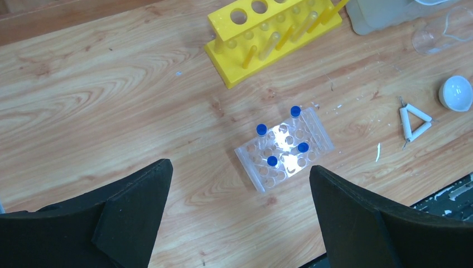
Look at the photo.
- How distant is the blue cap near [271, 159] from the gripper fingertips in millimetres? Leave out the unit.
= 161
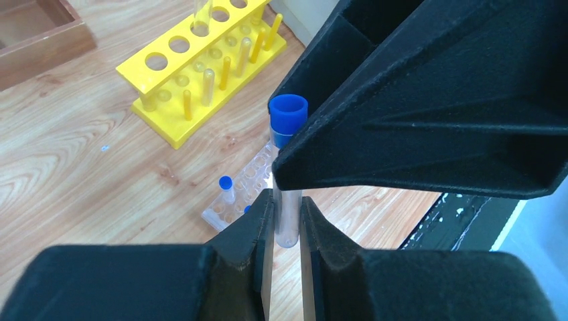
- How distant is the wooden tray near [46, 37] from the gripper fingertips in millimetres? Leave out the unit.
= 345
